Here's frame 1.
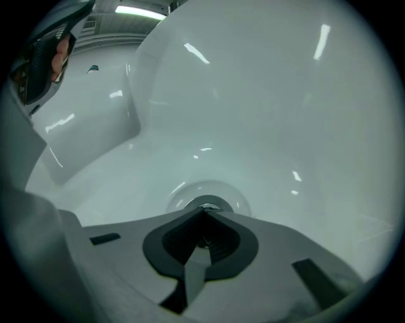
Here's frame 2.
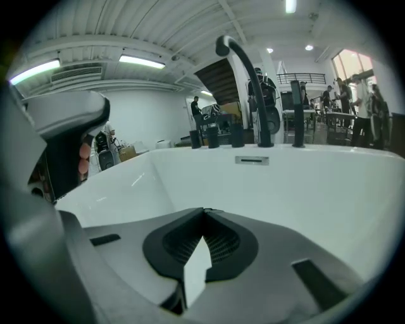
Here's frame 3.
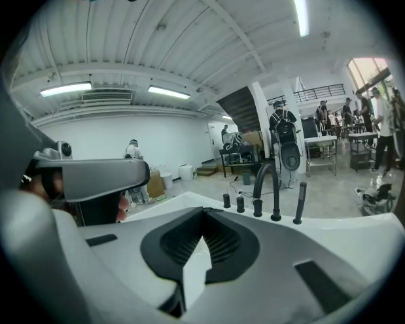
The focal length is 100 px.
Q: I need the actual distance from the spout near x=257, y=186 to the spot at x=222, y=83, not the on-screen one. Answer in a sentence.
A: The straight-line distance between the spout near x=257, y=186 and the spot at x=222, y=83 is 3328 mm.
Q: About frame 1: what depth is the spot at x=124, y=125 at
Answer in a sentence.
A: Looking through the camera, the spot at x=124, y=125 is about 425 mm away.
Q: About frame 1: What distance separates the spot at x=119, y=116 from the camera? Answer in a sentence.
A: From where the picture was taken, the spot at x=119, y=116 is about 404 mm away.
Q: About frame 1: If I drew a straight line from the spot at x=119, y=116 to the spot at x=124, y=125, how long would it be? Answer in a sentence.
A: Taking depth into account, the spot at x=119, y=116 and the spot at x=124, y=125 are 66 mm apart.
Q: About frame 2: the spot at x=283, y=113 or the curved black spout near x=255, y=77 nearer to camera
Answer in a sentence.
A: Comparing the spot at x=283, y=113 with the curved black spout near x=255, y=77, the nearer to the camera is the curved black spout near x=255, y=77.
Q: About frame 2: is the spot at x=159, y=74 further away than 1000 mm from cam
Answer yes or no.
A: Yes.
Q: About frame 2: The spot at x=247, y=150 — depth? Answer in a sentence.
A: Relative to the camera, the spot at x=247, y=150 sits at a depth of 282 mm.
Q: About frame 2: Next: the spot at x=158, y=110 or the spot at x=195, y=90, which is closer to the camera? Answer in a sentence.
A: Of the two, the spot at x=158, y=110 and the spot at x=195, y=90, the one nearest the camera is the spot at x=158, y=110.
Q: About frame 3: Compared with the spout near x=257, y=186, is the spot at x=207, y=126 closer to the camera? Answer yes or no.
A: No.
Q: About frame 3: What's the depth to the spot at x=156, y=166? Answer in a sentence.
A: The spot at x=156, y=166 sits 3030 mm from the camera.
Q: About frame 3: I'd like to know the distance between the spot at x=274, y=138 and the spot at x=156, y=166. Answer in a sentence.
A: Measured point to point, the spot at x=274, y=138 and the spot at x=156, y=166 are 3651 mm apart.
